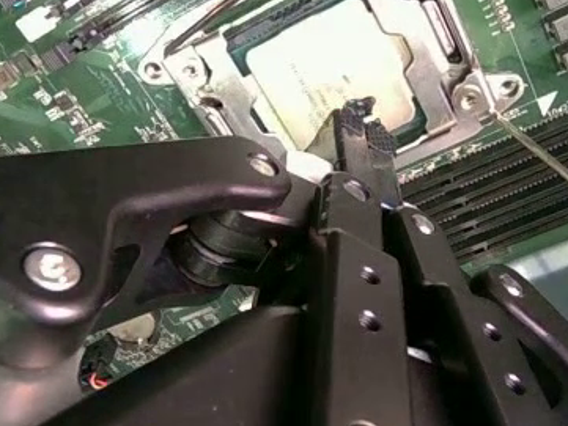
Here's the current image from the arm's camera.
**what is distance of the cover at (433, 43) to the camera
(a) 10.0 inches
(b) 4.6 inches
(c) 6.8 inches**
c

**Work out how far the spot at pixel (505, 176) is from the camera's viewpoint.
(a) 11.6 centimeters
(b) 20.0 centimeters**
b

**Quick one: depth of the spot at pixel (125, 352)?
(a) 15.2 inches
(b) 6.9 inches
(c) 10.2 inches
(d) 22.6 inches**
c

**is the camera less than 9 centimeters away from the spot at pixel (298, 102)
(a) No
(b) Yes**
a

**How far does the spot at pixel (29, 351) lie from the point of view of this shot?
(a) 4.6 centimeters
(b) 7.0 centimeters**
b

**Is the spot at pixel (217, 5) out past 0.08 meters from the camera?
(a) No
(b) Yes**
b

